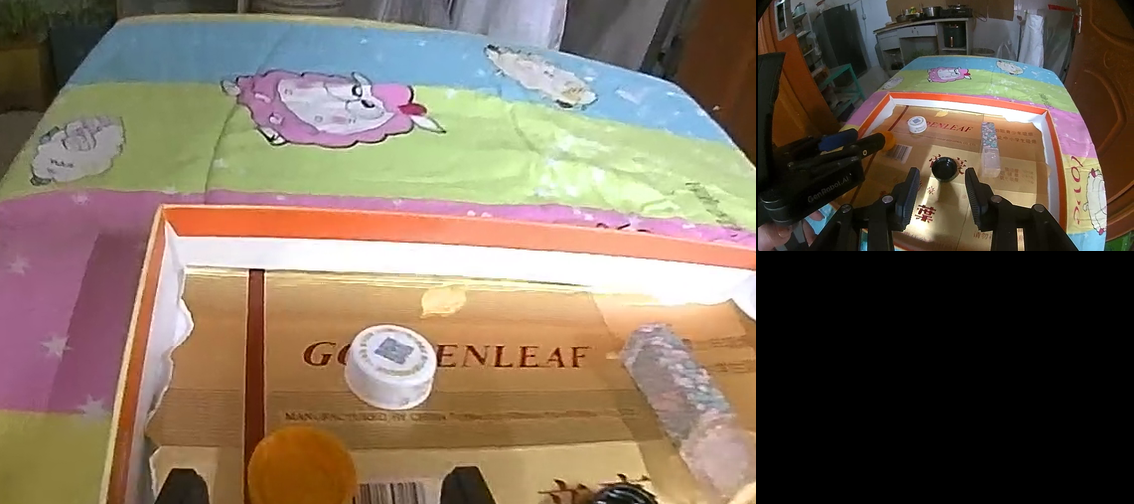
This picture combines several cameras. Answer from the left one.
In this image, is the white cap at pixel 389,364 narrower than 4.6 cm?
yes
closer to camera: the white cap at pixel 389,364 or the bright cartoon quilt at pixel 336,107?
the white cap
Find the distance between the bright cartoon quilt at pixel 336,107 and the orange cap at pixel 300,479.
26.0 cm
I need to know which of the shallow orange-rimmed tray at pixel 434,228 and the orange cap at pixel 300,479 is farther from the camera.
the shallow orange-rimmed tray
